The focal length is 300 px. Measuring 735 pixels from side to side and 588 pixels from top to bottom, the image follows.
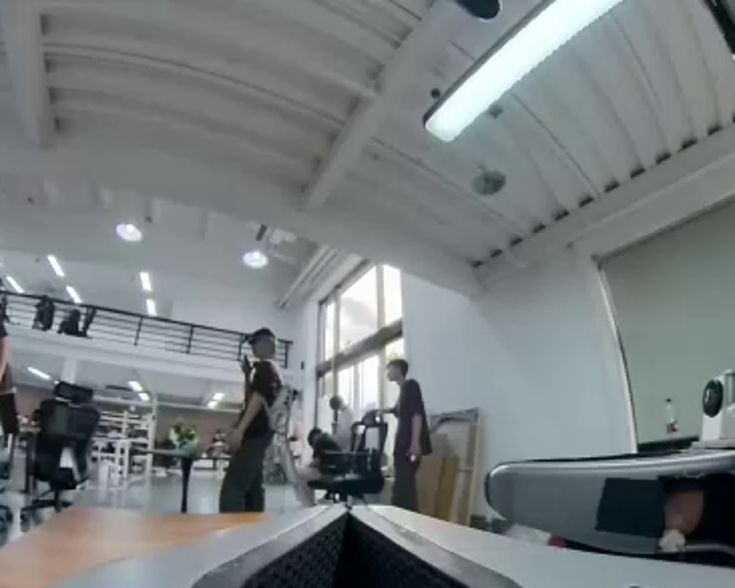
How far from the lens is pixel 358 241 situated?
8.041 feet

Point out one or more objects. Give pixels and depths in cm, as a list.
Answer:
- table (83, 552): 43.4 cm

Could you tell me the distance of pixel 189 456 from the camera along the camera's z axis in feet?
5.745

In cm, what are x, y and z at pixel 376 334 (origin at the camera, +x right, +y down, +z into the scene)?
(15.5, 66.1, 503.2)

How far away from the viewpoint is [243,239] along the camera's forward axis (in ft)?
21.432

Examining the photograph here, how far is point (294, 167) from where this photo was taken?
206.2 centimetres

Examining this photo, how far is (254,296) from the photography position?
754.0 centimetres

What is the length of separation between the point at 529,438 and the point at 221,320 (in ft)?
22.656

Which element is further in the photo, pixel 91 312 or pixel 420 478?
pixel 91 312

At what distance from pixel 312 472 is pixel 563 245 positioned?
10.768 feet

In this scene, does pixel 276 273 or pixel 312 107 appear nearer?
pixel 312 107

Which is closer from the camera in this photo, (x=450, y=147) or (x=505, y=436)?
(x=450, y=147)

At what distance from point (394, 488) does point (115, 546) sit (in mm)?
2167

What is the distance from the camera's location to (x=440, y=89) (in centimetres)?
160.2

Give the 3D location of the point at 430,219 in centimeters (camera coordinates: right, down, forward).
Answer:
(53.2, -63.3, 260.2)

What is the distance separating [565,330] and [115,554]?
3.037 meters

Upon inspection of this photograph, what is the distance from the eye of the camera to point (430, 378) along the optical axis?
3.409m

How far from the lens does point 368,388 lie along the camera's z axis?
4.959 m
